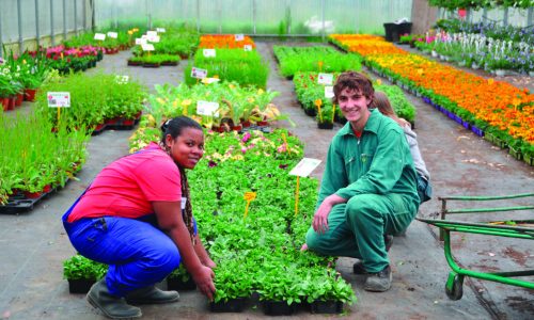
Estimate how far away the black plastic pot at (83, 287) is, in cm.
416.4
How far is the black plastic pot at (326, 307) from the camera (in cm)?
393.9
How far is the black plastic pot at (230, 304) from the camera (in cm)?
393.4
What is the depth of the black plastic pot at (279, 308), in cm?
390.6
